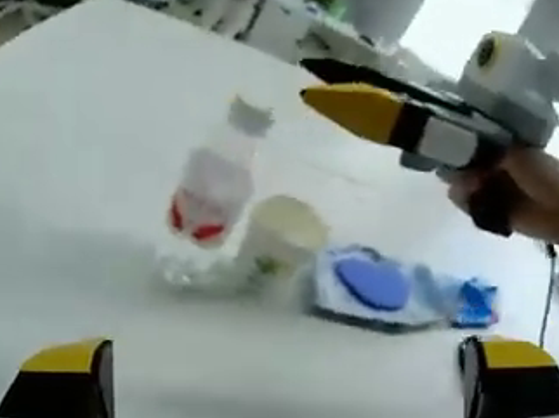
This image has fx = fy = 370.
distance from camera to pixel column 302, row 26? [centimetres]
Around 297 cm.
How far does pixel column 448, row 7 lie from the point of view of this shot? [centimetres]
Around 343 cm.
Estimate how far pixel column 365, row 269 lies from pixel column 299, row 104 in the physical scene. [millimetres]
Around 505 mm, point to point.
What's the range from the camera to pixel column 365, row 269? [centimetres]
The camera is 45 cm from pixel column 365, row 269.
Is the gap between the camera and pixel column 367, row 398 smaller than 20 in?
Yes.
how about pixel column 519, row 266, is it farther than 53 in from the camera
No.
